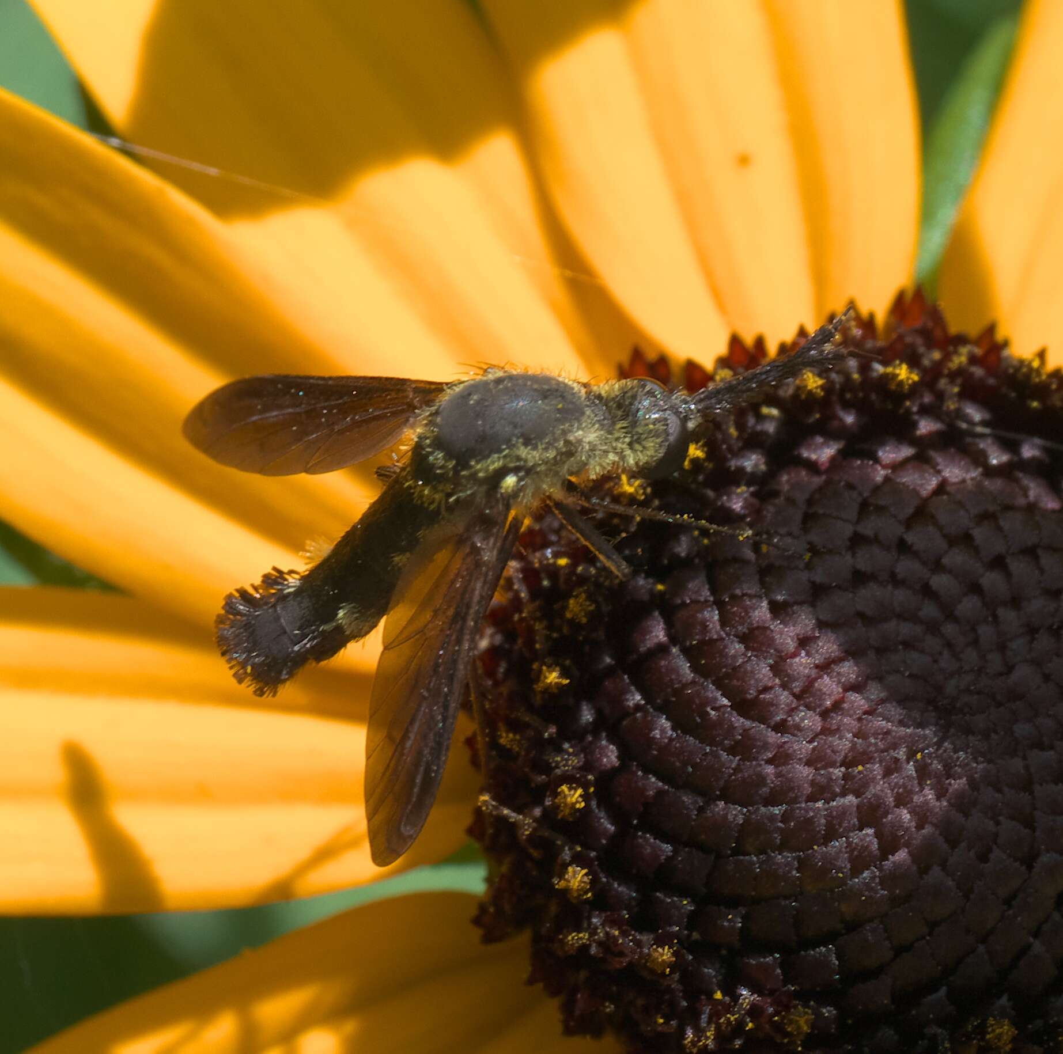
Question: What's the depth of the bee fly in this frame? Measure in centimeters. A rough figure will do.
Answer: roughly 4 cm

Question: What's the depth to the surface at (402, 702)? Measure in centimeters. A rough figure will do.
Answer: roughly 4 cm

Question: Depth reading at the surface at (620, 25)? Measure in centimeters. A rough figure will do.
Answer: roughly 5 cm

Question: Can you tell how far the surface at (929, 778) is from the camera? Measure in centimeters. A rough figure will do.
Answer: roughly 4 cm

Question: What distance separates the surface at (301, 217) from the camera? Measure in centimeters. A rough figure will do.
Answer: roughly 5 cm

